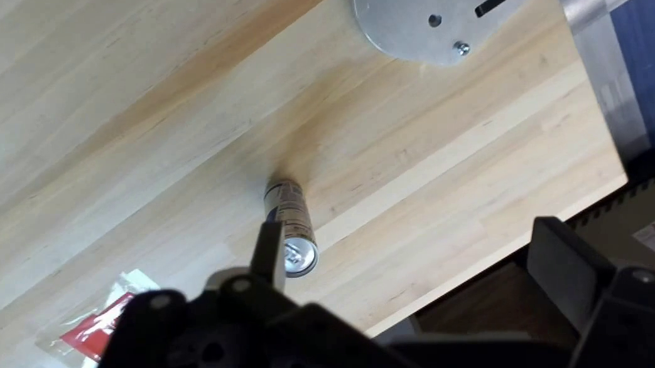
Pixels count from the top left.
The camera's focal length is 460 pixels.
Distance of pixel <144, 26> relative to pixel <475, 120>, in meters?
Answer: 0.402 m
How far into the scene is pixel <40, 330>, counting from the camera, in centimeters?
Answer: 62.4 cm
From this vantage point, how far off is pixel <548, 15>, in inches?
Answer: 21.2 in
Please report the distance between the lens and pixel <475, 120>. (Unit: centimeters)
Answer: 58.4 cm
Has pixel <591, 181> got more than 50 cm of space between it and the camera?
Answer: yes
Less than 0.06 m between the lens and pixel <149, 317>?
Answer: no
